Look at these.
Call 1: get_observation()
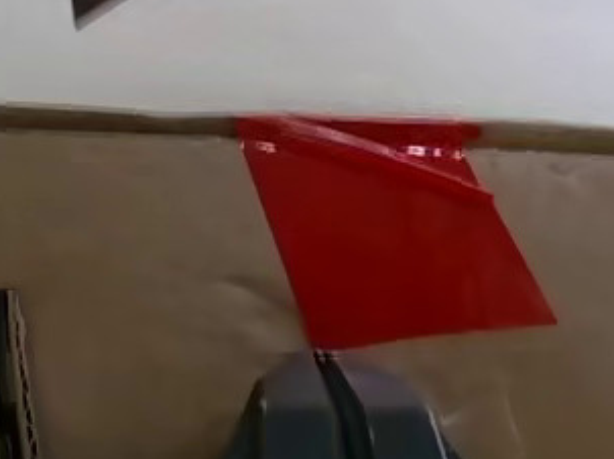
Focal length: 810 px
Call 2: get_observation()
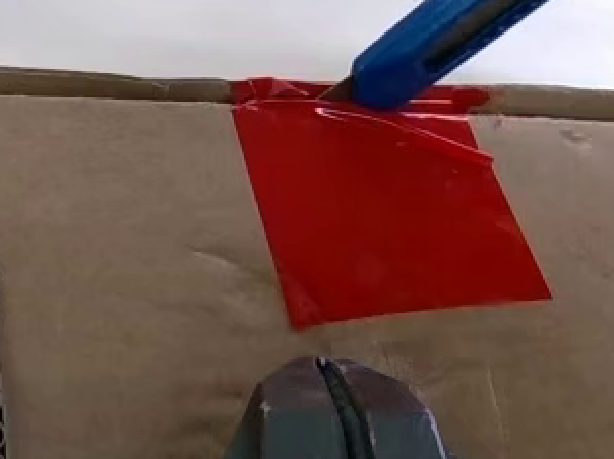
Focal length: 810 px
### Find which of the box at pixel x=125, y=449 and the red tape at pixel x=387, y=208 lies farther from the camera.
the red tape

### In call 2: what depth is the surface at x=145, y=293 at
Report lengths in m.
0.106 meters

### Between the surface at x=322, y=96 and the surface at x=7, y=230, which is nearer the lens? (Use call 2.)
the surface at x=7, y=230

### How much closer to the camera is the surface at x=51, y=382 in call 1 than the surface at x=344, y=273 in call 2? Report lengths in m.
0.025 meters

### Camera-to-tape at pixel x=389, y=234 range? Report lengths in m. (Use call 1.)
0.128 meters

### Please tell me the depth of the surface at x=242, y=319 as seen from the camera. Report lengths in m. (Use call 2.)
0.108 meters

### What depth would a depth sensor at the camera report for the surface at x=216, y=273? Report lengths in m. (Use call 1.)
0.113 meters

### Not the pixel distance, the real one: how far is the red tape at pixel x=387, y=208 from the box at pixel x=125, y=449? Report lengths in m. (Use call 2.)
0.058 meters

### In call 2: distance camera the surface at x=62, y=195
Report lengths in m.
0.113 meters

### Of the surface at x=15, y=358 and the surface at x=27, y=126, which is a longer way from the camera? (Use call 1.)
the surface at x=27, y=126

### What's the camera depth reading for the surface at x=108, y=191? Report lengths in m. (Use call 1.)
0.116 meters

